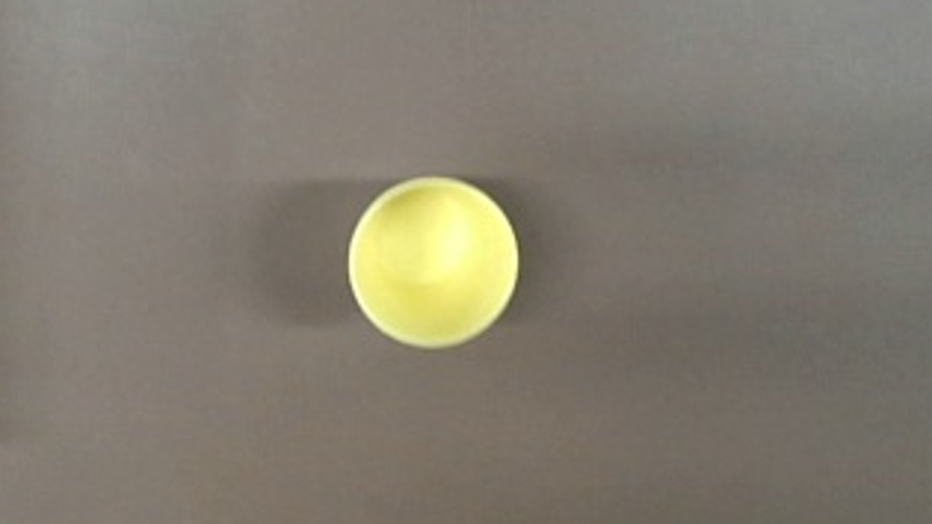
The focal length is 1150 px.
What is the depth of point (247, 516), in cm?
63.5
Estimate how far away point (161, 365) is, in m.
0.617
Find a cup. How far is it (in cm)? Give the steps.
Pixel: (433, 264)
Edge pixels: (347, 262), (519, 262)
Span in pixels = 519 - 347 = 172 px
Actual span ≈ 8.6 cm
Depth = focal length * actual span / span in pixels = 1150 * 8.6 / 172 = 57.5 cm
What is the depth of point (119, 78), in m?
0.589
